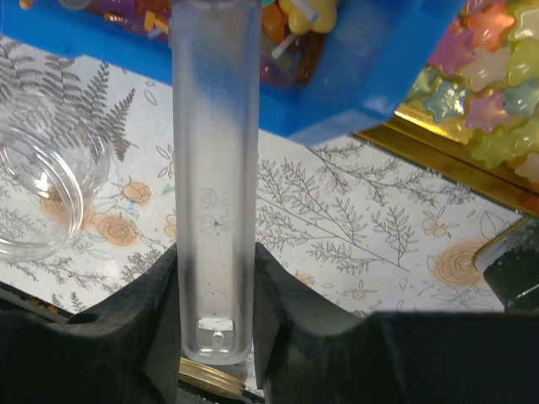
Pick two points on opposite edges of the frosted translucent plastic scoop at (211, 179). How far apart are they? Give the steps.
Actual span: about 2.3 cm
Edges: (176, 179), (255, 180)
Apparent span = sqrt((255 - 176)^2 + (180 - 179)^2) = 79 px
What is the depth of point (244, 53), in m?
0.10
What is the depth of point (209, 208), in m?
0.11
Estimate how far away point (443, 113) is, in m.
0.20
